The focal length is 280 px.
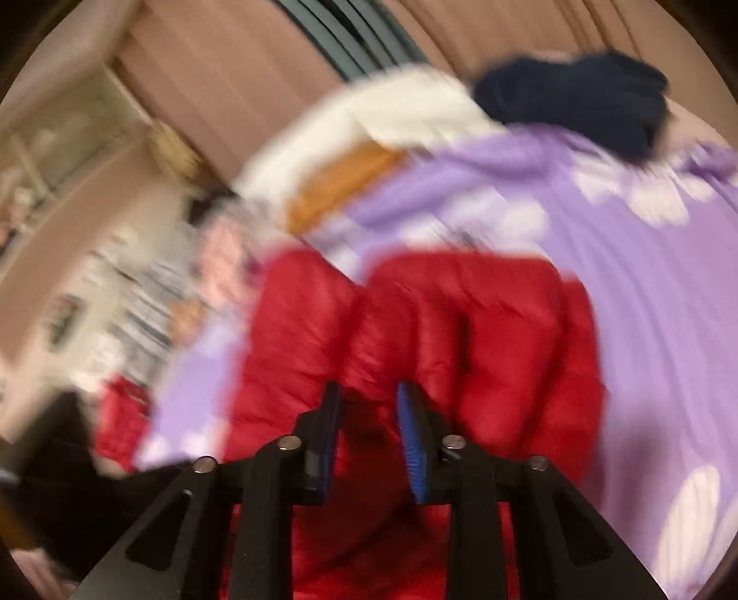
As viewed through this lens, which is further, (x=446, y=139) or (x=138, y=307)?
(x=138, y=307)

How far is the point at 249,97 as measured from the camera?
1.002 m

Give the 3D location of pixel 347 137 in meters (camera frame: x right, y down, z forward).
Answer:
(-0.038, -0.329, 0.450)

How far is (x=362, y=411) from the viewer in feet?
0.385

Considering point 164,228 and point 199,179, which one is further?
point 199,179

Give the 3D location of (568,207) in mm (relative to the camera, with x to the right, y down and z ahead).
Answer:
(246, -134, 267)

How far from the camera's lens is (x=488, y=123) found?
13.89 inches

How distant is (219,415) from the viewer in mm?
427

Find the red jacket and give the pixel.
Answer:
(461, 333)

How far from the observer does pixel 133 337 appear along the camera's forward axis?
2.595ft

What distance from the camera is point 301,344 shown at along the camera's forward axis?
0.133 meters

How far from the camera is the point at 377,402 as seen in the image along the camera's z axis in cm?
11.9

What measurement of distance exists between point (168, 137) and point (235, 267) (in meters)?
1.224

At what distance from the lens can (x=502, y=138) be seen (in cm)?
31.5

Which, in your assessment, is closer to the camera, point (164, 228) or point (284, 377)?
point (284, 377)

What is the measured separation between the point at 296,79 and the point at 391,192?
1.041 metres

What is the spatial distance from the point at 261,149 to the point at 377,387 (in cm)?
158.6

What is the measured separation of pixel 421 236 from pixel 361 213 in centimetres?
13.1
